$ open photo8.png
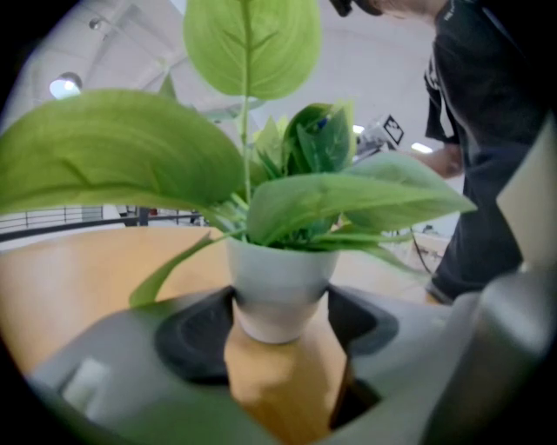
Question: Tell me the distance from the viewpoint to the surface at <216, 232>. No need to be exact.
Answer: 22 inches

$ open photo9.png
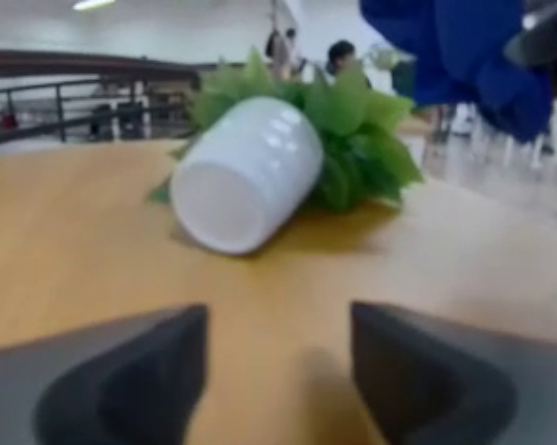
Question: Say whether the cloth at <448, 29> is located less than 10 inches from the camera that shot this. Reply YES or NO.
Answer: YES

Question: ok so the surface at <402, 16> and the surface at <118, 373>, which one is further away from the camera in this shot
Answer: the surface at <402, 16>

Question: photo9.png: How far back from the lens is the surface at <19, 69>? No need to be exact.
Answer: 22 inches

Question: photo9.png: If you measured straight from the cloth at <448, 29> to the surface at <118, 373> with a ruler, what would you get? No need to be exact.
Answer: 9 inches

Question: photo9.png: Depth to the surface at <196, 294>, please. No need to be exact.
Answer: 7 inches

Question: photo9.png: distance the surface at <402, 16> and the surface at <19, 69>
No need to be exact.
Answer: 37 inches

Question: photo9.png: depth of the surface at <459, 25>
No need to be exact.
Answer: 5 inches

